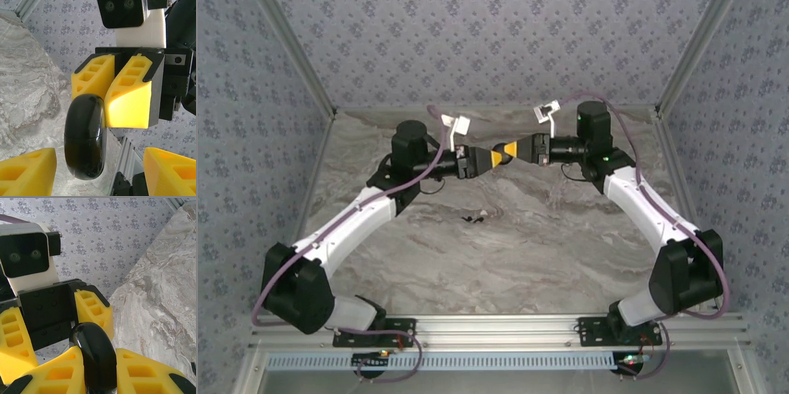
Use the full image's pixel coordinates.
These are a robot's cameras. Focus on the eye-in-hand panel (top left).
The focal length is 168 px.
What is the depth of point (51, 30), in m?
0.736
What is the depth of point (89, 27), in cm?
68.4
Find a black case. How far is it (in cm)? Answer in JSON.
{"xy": [84, 136], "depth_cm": 7.8}
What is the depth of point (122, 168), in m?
0.644
